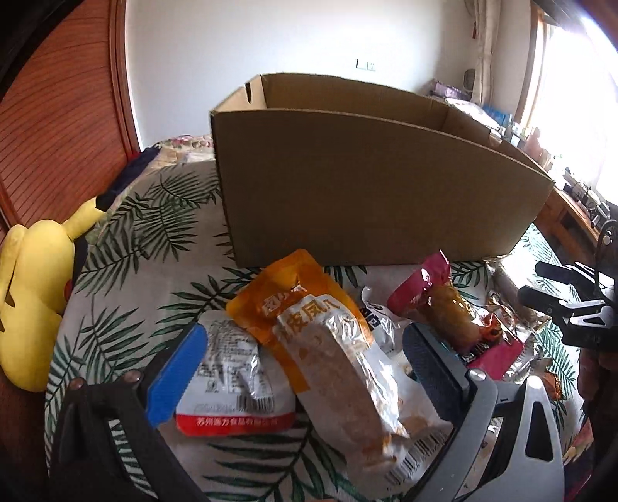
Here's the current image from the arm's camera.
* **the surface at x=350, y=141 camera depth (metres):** 0.11
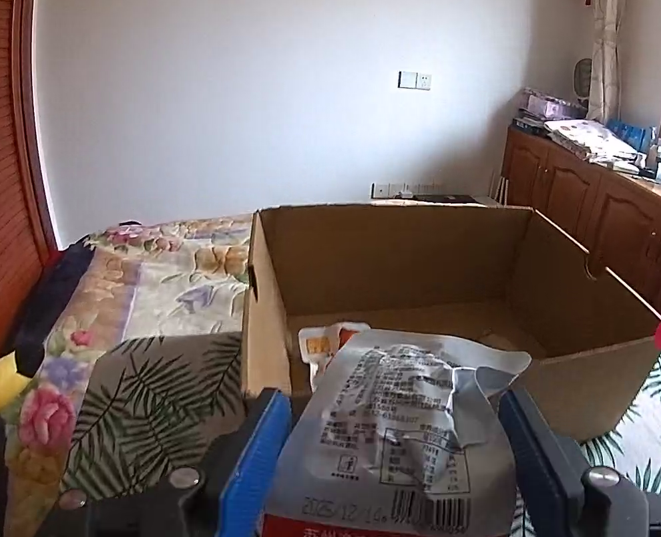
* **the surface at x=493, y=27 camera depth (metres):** 1.75
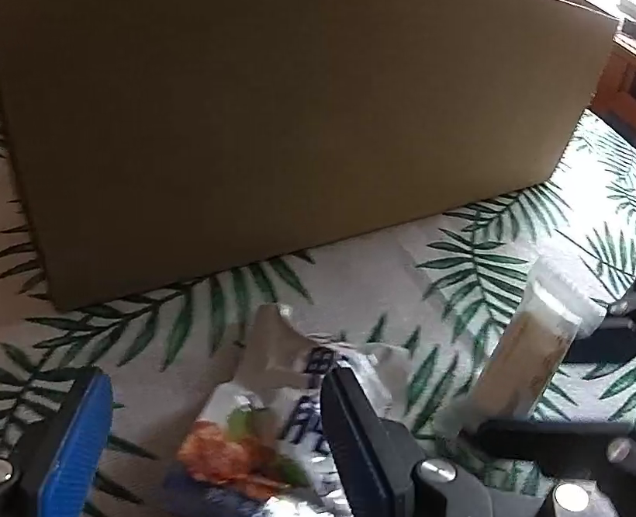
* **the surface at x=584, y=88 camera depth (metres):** 0.23
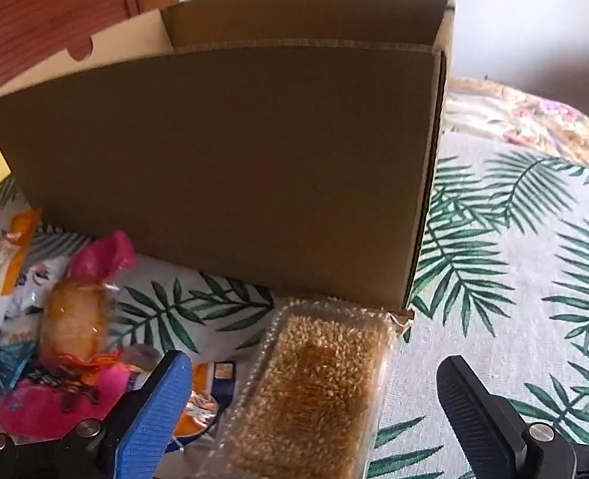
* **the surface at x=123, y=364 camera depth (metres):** 0.14
